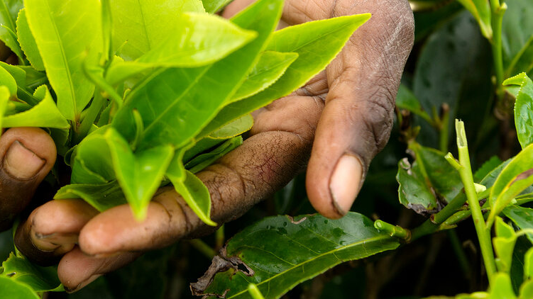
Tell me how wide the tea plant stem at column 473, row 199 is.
~0.3 centimetres
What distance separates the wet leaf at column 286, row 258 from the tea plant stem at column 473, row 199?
~6.3 centimetres
